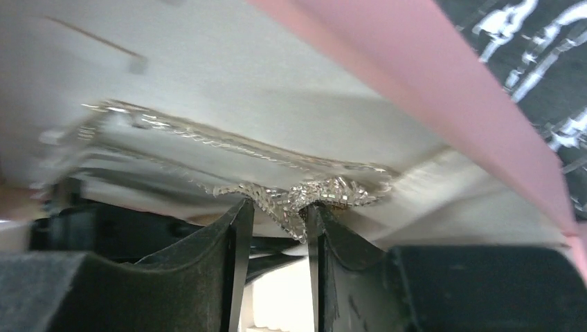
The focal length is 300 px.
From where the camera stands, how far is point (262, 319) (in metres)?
0.24

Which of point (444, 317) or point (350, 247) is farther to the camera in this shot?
point (350, 247)

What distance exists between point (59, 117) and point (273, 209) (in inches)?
3.44

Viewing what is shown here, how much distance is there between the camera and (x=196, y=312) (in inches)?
2.71

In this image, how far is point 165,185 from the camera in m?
0.15

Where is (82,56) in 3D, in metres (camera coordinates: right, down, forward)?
(-0.049, -0.026, 0.069)

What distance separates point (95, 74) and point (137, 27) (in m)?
0.02

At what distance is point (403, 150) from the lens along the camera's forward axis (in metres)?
0.10

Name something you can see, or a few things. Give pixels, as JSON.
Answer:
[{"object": "pink lid", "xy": [442, 83]}, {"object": "silver chain", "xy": [304, 194]}]

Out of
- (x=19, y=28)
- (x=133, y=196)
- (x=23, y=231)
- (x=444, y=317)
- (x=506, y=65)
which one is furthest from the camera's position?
(x=506, y=65)

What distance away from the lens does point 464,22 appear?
211mm

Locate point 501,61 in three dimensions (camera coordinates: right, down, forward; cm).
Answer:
(13.5, -7.0, 19.3)

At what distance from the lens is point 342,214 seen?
0.449ft

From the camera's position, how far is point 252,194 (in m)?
0.14

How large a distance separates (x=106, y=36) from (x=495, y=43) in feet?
0.74

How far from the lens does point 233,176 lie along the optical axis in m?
0.13

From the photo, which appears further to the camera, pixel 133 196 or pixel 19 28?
pixel 133 196

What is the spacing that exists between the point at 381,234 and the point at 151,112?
110 mm
